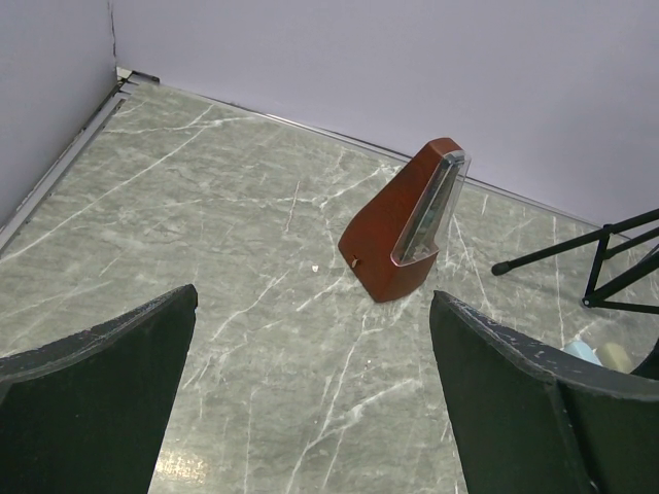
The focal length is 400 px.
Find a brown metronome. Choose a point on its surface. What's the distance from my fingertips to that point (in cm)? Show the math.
Where the fingertips would meet: pixel (312, 297), depth ≈ 14.9 cm
Brown metronome: pixel (389, 242), depth ≈ 47.3 cm
Forward = object depth − fingertip depth = 47.3 − 14.9 = 32.4 cm
Right of the fingertips ≈ 7.8 cm
Down from the fingertips ≈ -2.6 cm
Distance = √(forward² + right² + down²) = √(32.4² + 7.8² + (-2.6)²) = 33.4 cm
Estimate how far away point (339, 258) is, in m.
0.55
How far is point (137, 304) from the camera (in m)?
0.42
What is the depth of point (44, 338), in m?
0.38
